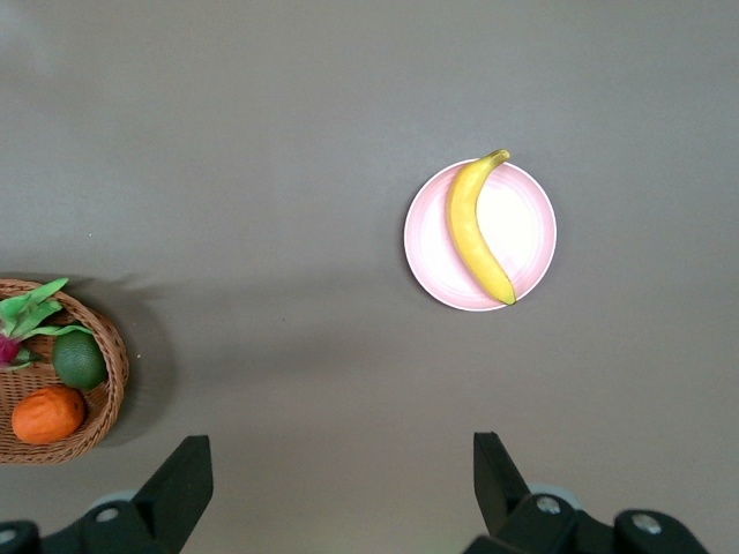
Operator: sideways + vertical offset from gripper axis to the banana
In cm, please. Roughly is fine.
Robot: 14 centimetres to the right and 4 centimetres up.
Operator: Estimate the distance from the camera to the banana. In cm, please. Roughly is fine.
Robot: About 56 centimetres.
